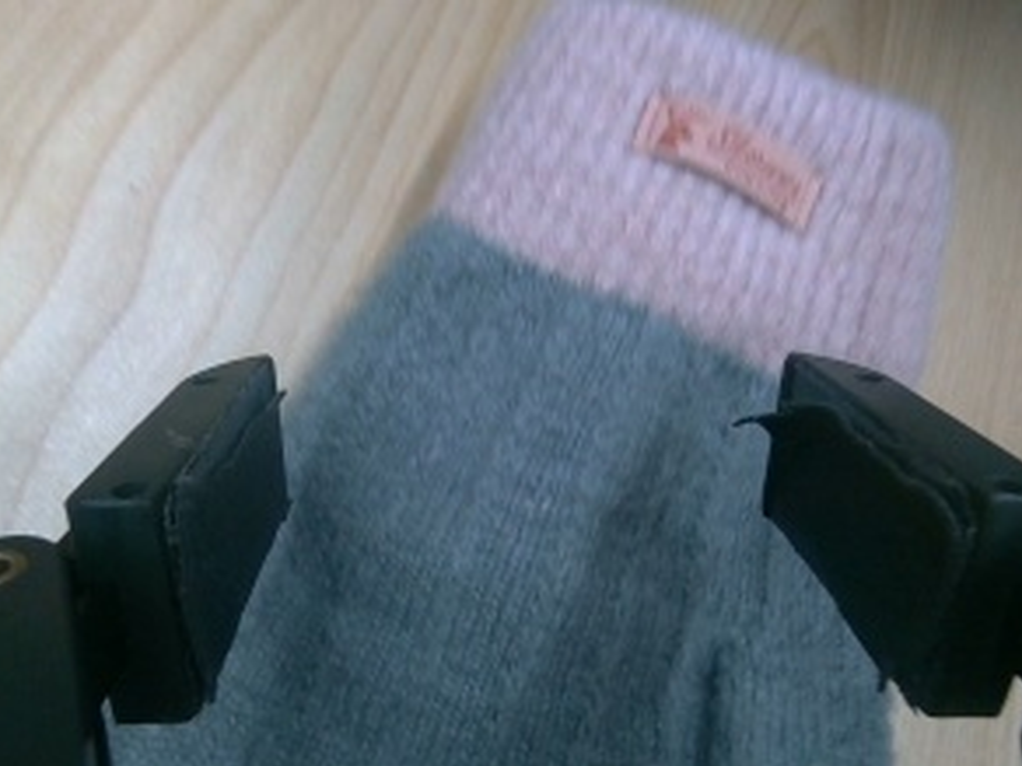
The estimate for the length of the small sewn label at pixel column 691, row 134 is 30 mm.
